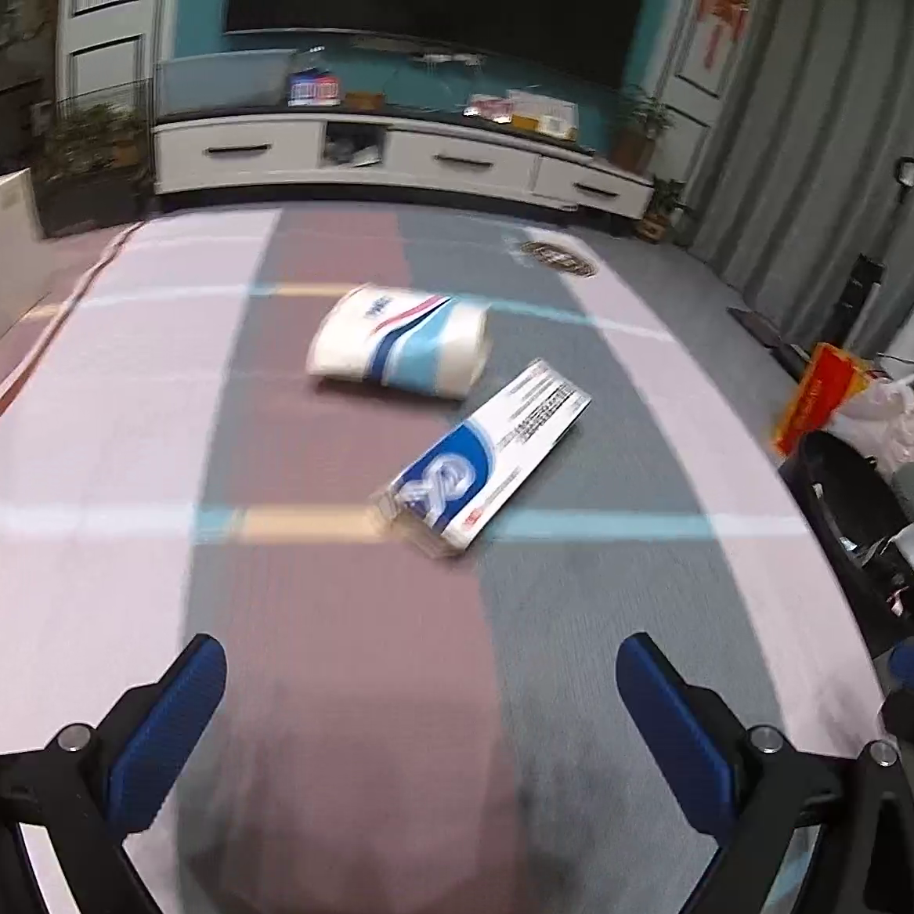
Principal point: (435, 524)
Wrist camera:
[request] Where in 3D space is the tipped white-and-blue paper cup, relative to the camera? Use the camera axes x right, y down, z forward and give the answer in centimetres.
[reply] (-0.9, -7.7, 23.9)
